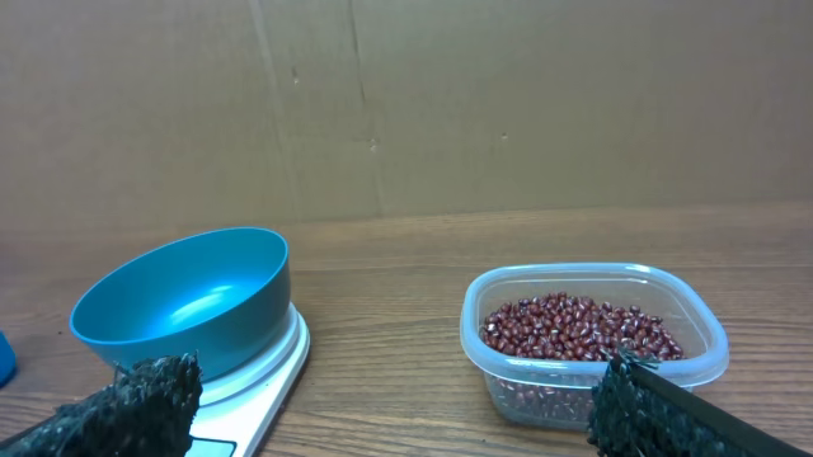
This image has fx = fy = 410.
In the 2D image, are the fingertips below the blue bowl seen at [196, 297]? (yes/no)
yes
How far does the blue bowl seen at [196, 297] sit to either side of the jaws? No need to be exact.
208 millimetres to the left
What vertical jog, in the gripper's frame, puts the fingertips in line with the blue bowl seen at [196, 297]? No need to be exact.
163 millimetres down
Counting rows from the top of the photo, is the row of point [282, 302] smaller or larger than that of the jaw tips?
smaller
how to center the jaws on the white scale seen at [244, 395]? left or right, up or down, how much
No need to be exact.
124 millimetres to the left / 179 millimetres down
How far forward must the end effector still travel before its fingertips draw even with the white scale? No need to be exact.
roughly 161 millimetres
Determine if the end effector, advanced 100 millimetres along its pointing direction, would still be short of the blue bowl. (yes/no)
yes
